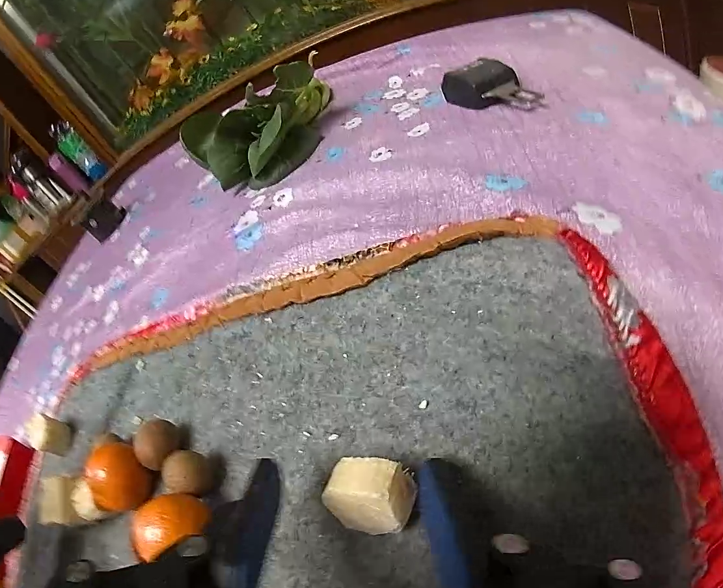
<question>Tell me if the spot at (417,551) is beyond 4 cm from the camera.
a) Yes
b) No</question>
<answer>a)</answer>
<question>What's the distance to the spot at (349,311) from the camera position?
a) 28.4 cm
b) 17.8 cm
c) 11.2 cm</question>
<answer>b)</answer>
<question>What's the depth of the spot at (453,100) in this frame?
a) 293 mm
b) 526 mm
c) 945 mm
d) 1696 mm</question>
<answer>a)</answer>
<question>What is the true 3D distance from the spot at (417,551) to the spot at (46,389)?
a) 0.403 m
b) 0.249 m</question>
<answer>a)</answer>
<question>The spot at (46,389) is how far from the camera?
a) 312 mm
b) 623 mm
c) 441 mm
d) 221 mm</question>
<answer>a)</answer>
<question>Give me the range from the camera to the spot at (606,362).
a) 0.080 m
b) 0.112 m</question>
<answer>b)</answer>
